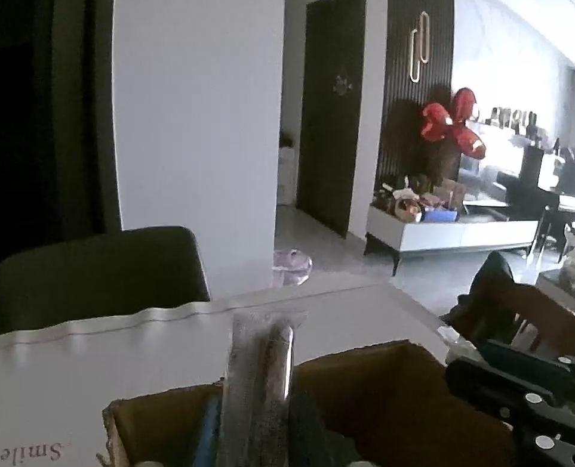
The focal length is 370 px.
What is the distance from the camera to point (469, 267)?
2.673 m

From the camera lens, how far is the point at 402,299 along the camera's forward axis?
64.6 cm

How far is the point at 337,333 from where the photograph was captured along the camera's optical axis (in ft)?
1.747

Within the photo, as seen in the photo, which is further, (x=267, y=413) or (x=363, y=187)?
(x=363, y=187)

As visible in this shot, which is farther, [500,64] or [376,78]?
[500,64]

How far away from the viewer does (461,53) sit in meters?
2.497

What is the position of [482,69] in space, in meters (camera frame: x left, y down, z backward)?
(-1.674, -1.494, -2.628)

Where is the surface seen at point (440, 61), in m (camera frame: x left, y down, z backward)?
(-1.163, -1.363, -2.419)

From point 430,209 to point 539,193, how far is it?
1758 mm

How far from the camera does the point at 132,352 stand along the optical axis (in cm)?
45.3

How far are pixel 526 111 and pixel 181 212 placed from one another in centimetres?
346.5

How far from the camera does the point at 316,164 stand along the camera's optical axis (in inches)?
131.72

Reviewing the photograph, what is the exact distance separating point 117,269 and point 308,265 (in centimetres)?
138.3

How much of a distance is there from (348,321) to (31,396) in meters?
0.476

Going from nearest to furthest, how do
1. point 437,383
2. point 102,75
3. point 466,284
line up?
point 437,383
point 102,75
point 466,284

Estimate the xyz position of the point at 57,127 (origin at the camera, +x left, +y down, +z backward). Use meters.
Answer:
(0.837, -0.444, -1.153)

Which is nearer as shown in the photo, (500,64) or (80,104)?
(80,104)

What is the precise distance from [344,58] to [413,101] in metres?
0.717

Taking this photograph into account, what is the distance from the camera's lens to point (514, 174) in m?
3.148

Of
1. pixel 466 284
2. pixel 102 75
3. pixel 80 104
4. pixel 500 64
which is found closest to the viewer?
pixel 102 75

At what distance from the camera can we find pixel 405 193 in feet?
7.830

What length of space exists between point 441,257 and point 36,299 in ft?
9.246

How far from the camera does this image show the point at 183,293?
0.600 m
